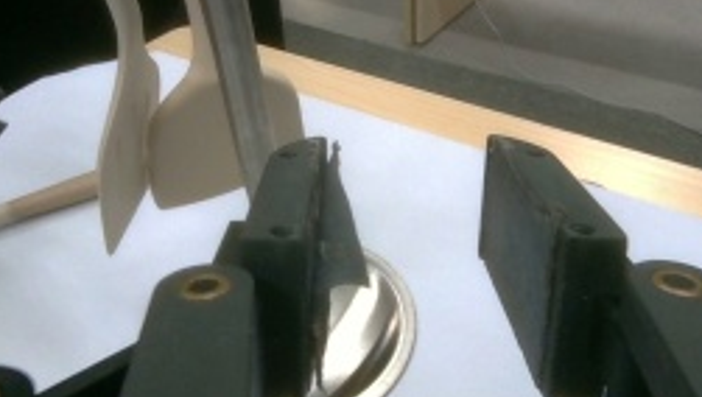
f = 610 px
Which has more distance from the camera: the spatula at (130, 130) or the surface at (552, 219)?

spatula at (130, 130)

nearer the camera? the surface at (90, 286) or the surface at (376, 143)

surface at (90, 286)

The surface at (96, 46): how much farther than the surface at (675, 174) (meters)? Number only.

0.798

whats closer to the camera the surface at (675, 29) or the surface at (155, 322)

surface at (155, 322)

